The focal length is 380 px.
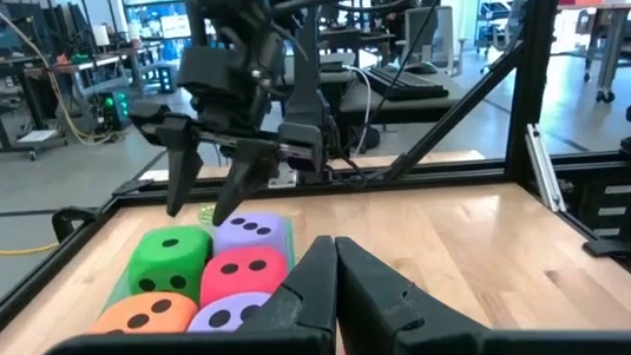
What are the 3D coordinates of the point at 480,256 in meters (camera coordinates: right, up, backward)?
(0.211, -0.101, -0.497)

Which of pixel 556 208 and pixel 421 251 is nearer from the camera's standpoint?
pixel 421 251

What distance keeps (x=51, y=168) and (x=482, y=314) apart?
413.4 centimetres

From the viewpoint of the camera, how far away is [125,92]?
15.556ft

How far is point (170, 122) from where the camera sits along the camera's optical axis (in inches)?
13.37

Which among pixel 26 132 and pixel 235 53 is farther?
pixel 26 132

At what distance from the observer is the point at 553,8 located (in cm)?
58.2

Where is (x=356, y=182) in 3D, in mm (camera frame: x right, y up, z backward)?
(73, -9, -690)

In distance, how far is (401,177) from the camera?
2.282 feet

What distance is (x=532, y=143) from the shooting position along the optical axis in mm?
640

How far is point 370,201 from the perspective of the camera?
662mm

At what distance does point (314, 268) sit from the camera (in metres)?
0.084

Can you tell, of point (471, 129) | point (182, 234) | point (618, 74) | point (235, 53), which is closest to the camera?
point (235, 53)

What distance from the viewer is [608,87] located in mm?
3953

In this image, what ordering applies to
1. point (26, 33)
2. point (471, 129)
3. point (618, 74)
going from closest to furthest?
1. point (471, 129)
2. point (26, 33)
3. point (618, 74)

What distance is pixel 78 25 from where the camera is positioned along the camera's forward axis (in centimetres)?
447.1

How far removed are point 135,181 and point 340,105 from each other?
57.5cm

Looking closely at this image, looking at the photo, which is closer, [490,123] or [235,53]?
[235,53]

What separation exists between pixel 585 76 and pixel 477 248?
5.647m

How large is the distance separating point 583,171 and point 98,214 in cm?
83.7

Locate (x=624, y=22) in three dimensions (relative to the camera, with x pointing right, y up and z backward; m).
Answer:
(3.010, 1.506, -3.861)

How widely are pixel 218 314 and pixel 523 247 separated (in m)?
0.410

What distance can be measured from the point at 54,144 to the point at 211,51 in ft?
15.823
